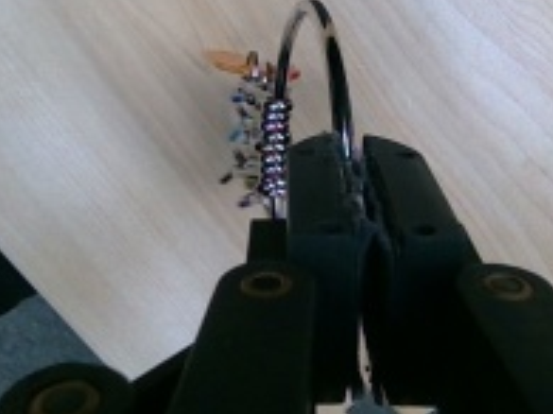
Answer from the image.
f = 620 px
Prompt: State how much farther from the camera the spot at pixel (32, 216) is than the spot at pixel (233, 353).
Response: Approximately 0.242 m

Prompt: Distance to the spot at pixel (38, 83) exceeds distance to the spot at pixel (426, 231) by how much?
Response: Approximately 0.206 m

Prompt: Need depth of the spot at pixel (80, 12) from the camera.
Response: Approximately 0.282 m

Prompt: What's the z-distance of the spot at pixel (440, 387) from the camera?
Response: Approximately 0.082 m

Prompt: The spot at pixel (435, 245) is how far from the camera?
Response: Approximately 0.078 m

